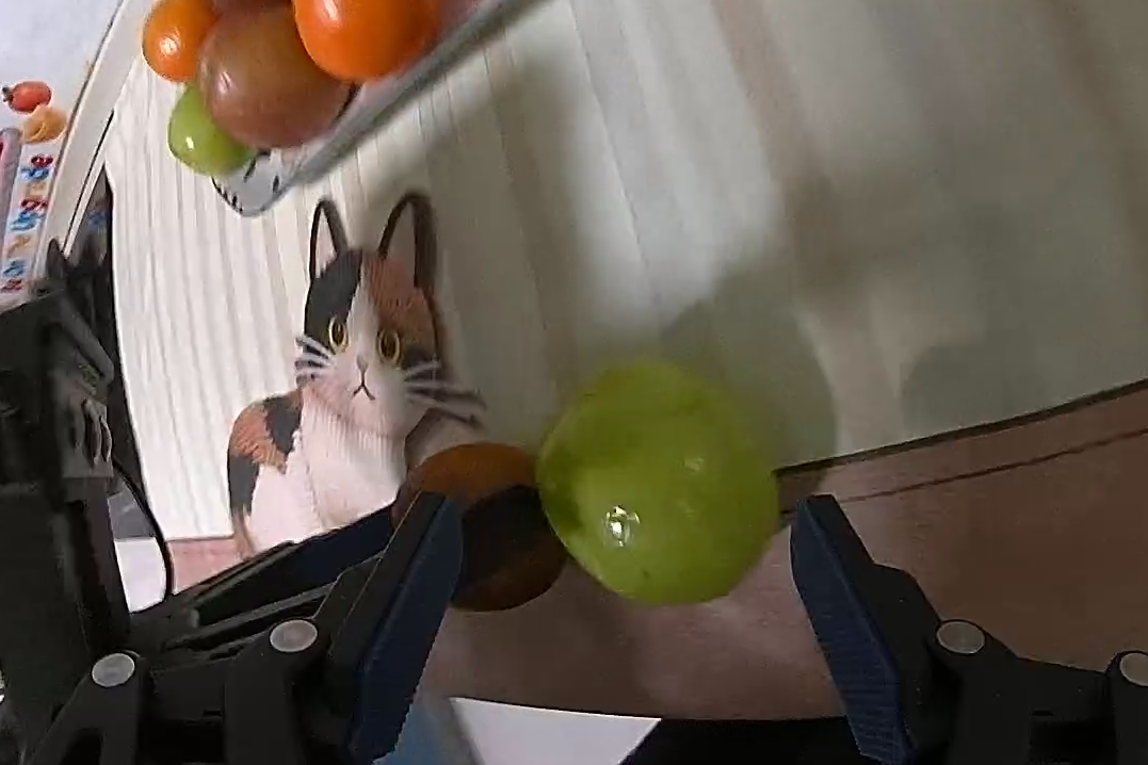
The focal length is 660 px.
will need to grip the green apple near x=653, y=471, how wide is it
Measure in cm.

About 5.7 centimeters

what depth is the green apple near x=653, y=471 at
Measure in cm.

About 14.5 centimeters

